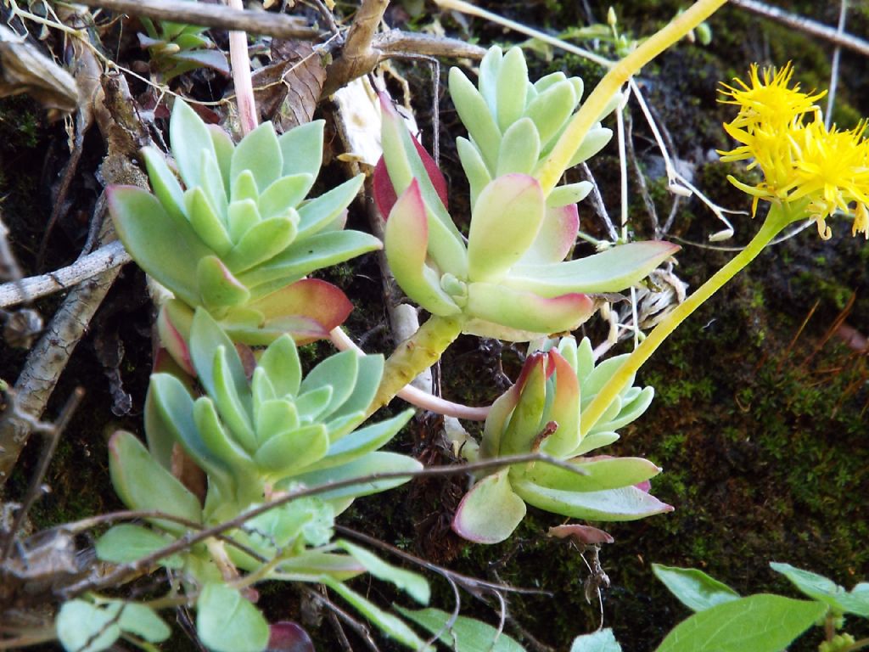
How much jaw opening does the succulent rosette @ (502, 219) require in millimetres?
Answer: 57mm
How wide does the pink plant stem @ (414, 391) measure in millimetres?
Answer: 3mm
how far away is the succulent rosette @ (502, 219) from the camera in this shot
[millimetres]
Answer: 233mm
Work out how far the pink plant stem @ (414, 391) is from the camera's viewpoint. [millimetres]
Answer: 259mm
